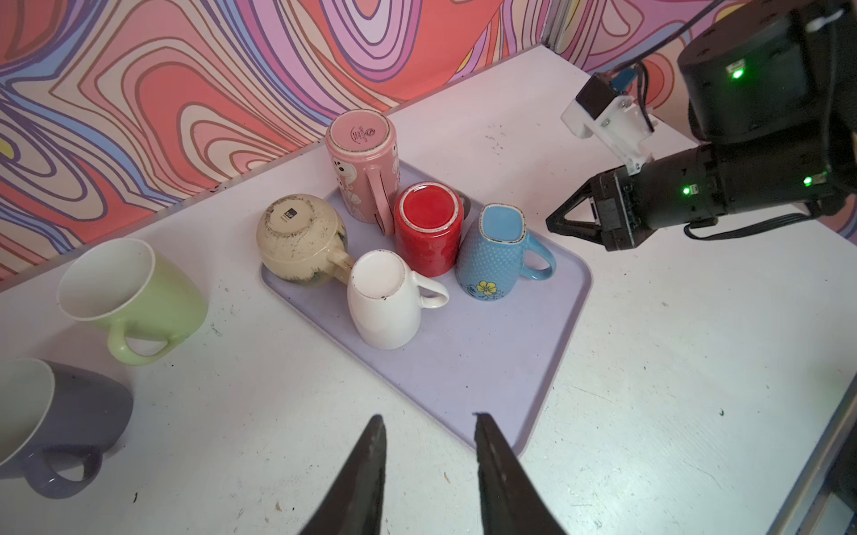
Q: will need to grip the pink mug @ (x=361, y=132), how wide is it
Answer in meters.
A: Looks like 0.077 meters.
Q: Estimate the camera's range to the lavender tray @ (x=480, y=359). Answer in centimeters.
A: Maybe 35.4 centimeters.
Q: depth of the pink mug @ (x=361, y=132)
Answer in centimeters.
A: That's 36.7 centimeters.
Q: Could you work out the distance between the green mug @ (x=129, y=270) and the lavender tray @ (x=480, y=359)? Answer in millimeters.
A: Somewhere around 388 millimeters.
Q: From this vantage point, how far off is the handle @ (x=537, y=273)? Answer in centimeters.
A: About 39.6 centimeters from the camera.
